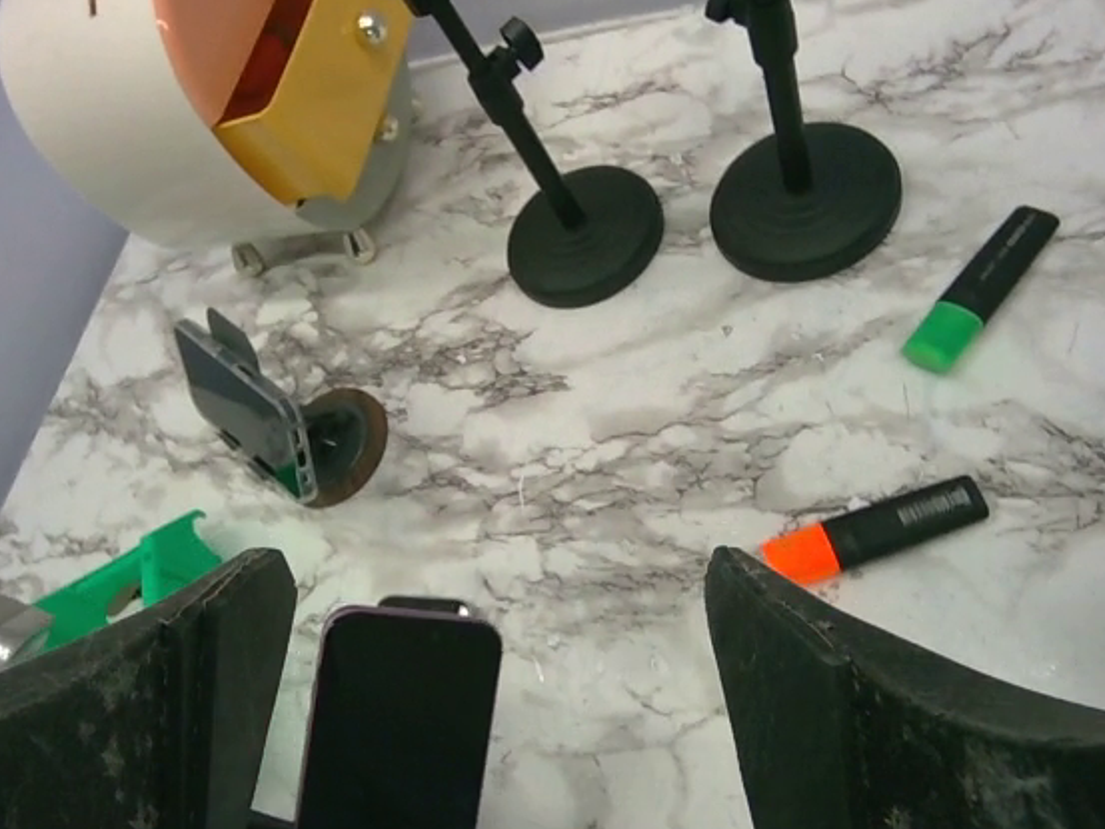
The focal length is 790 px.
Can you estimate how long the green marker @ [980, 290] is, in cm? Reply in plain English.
In the real world, the longest dimension of the green marker @ [980, 290] is about 10.6 centimetres.
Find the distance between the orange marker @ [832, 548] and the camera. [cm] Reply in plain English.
The orange marker @ [832, 548] lies at roughly 38.5 centimetres from the camera.
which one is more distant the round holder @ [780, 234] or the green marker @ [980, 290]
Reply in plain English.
Of the round holder @ [780, 234] and the green marker @ [980, 290], the camera is farther from the round holder.
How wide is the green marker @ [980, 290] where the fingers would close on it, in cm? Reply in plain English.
The width of the green marker @ [980, 290] is 2.6 centimetres.
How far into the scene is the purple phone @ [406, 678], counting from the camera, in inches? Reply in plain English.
In this image, the depth of the purple phone @ [406, 678] is roughly 11.9 inches.
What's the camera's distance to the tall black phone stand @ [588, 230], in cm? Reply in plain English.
The camera sees the tall black phone stand @ [588, 230] at a depth of 52.8 centimetres.
